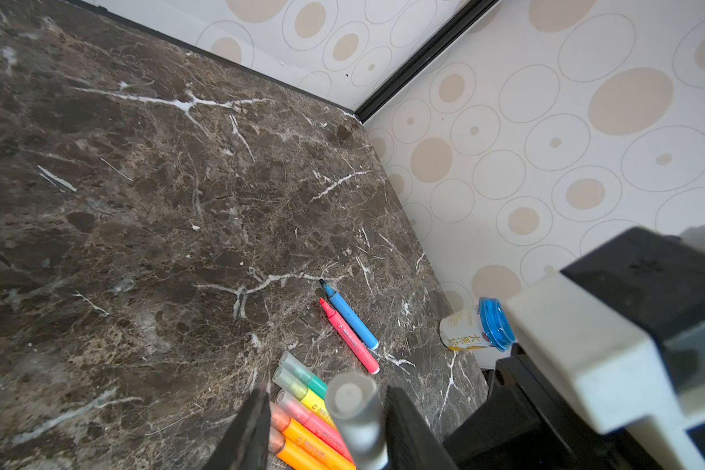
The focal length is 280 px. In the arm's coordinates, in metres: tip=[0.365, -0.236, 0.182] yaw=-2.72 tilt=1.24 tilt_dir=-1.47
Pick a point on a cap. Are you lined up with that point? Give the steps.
Cap: pixel (356, 422)
Spot straight below the gripper: (327, 403)
Error right in the picture ≈ -0.002 m
Error up in the picture ≈ -0.007 m
Picture right, in the arm's axes = (cos(yaw), sin(yaw)) = (cos(-2.72), sin(-2.72)) = (-0.912, -0.409)
Picture up, in the arm's axes = (-sin(yaw), cos(yaw)) = (0.409, -0.912)
Move = error right * picture right + error up * picture up = -0.002 * (-0.912, -0.409) + (-0.007) * (0.409, -0.912) = (-0.001, 0.007) m
New position = tip + move = (0.365, -0.236) + (-0.001, 0.007) = (0.364, -0.229) m
Length of the move = sqrt((-0.001)^2 + 0.007^2) = 0.007 m
Lined up (within 0.02 m)? 0.007 < 0.02, so yes
